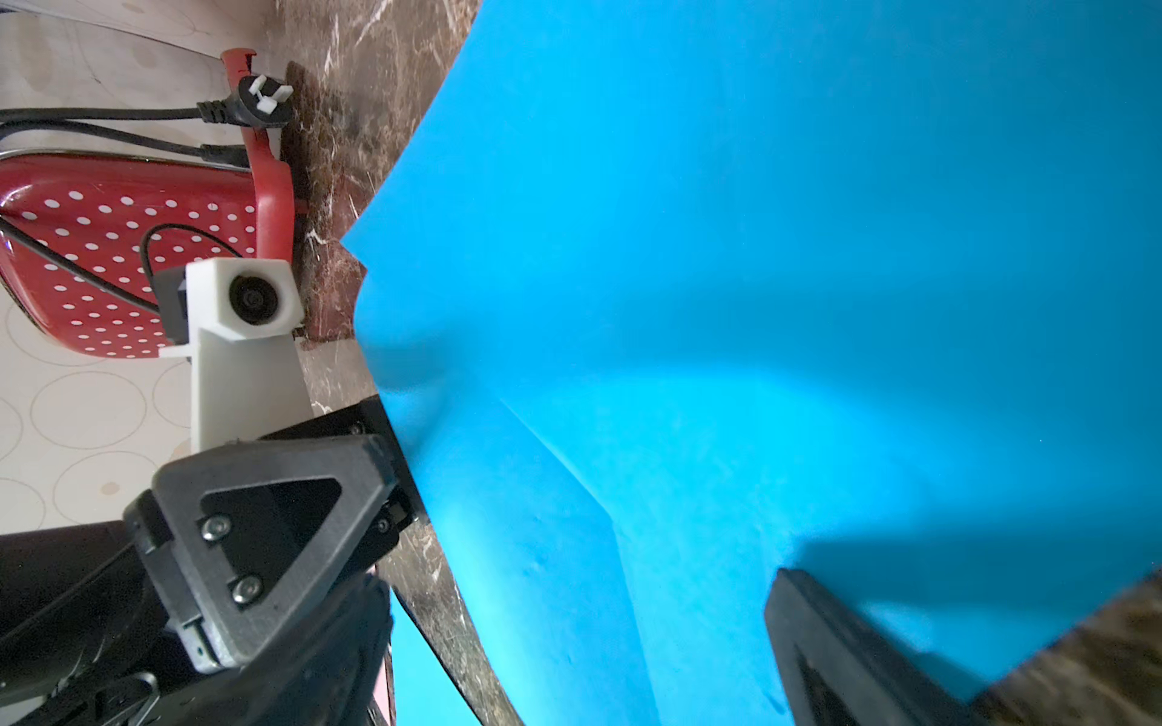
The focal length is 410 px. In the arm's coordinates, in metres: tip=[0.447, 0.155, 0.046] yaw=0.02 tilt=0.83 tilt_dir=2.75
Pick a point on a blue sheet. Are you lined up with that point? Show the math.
Blue sheet: pixel (756, 313)
Where the gripper would land if it went straight down: (656, 538)
Offset right in the image ≈ 0.023 m
Offset up in the image ≈ 0.062 m
Image right, in the arm's axes = (cos(yaw), sin(yaw)) = (cos(0.02), sin(0.02)) = (1.000, 0.020)
Image up, in the arm's axes = (-sin(yaw), cos(yaw)) = (-0.020, 1.000)
Move = offset right × image right + offset up × image up = 0.023 × (1.000, 0.020) + 0.062 × (-0.020, 1.000) = (0.022, 0.062) m
New position = tip + move = (0.447, 0.155) + (0.022, 0.062) = (0.469, 0.217) m
Distance to move = √(0.022² + 0.062²) = 0.066 m
Lined up (within 0.02 m)? 0.066 ≥ 0.02, so no
